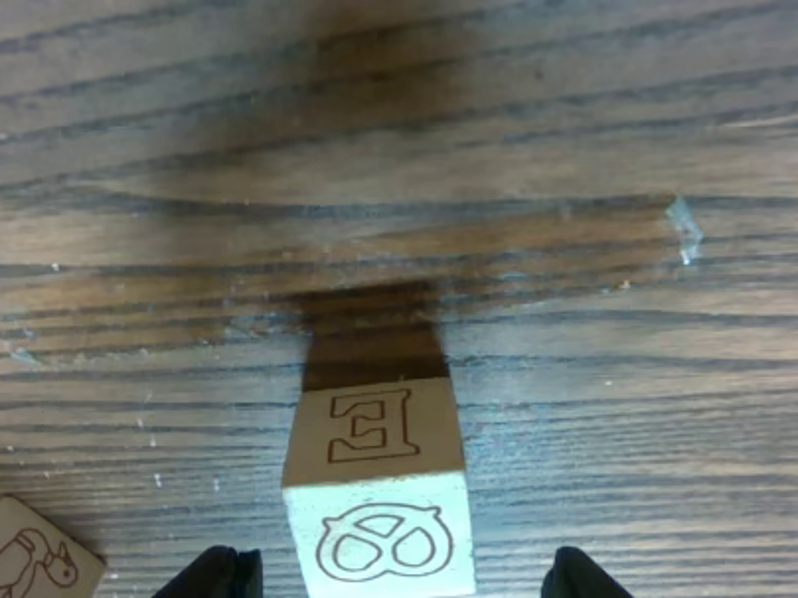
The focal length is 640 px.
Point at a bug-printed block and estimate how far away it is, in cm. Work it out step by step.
Position in the image: (374, 492)
Endpoints: (286, 502), (465, 484)
Span in pixels = √((465 - 286)² + (502 - 484)²) = 180 px
Real span ≈ 2.9 cm
Depth = focal length × real span / span in pixels = 640 × 2.9 / 180 = 10.3 cm
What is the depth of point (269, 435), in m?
0.135
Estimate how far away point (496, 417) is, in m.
0.132
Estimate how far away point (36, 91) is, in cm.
10.3
